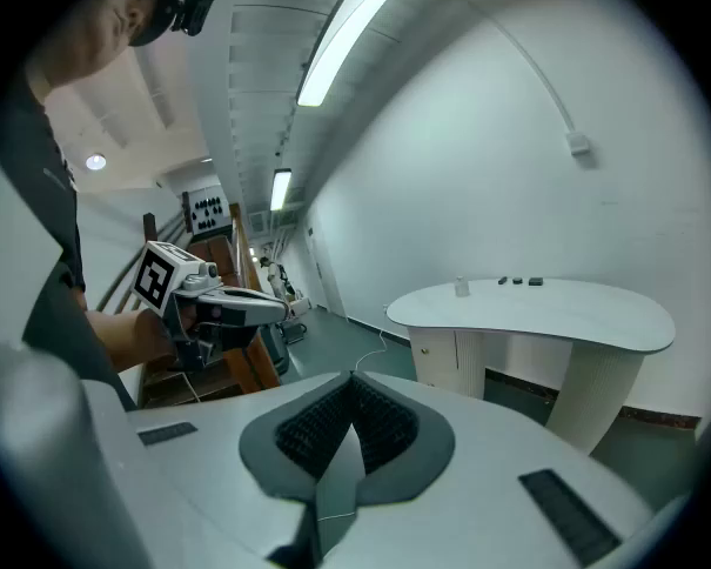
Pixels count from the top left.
Prompt: Tell me the distance between the camera and point (339,267). Measure in m.
Response: around 2.78 metres

Prompt: Is point (438,256) set back farther from the camera than point (402,374)?
Response: no

Prompt: Tell which is farther away: point (321,340) or point (280,367).
Response: point (321,340)

Prompt: how far away is point (347,126) from the camera in this shot
Measure in m.
Response: around 1.51 metres

Prompt: Are the camera and point (431,202) less than 2 metres apart?
Response: yes

Prompt: Estimate, in the real 3D scene, the distance from point (280,367) to point (402,374). Measure in m.
Response: around 1.40 metres

